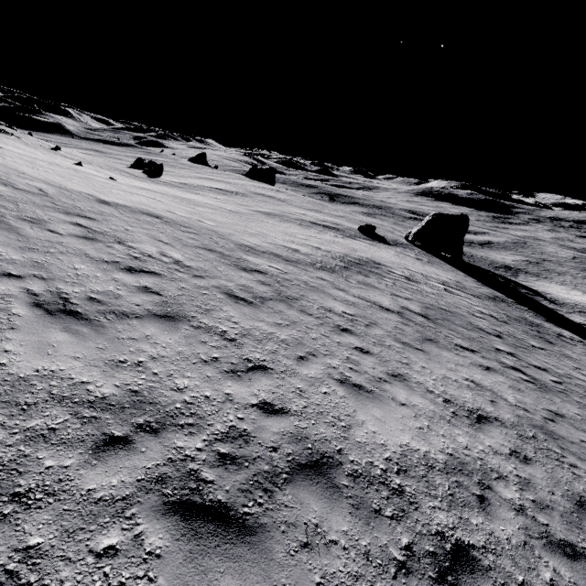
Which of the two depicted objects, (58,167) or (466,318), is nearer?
(466,318)

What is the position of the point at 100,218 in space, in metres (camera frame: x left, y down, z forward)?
(6.75, -2.61, 10.26)

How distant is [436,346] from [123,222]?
12.5m

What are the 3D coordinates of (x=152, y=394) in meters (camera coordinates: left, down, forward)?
(2.11, 1.52, 4.41)

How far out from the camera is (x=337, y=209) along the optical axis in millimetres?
71688

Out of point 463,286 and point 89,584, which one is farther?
point 463,286

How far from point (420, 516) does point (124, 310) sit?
6312mm

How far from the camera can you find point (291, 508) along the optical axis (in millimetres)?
3781

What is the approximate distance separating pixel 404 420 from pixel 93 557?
5522 millimetres

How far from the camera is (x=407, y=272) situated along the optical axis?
23.4m

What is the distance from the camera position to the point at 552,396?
34.1 ft

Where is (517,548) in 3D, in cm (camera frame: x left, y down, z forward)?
(-346, 394, 451)

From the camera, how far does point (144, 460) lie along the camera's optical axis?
355cm

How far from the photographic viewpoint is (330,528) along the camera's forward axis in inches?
148

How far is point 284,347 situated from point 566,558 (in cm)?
594

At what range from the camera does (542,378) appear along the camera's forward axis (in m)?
11.7

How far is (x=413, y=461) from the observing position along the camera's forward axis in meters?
5.27

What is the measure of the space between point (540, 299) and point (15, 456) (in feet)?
142

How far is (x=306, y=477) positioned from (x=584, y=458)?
320 inches

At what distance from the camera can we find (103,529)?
2.84 m

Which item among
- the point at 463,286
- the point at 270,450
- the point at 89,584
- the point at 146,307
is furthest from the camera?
the point at 463,286

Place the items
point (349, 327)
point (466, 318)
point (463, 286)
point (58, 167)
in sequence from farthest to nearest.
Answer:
point (463, 286)
point (58, 167)
point (466, 318)
point (349, 327)

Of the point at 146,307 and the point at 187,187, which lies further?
the point at 187,187
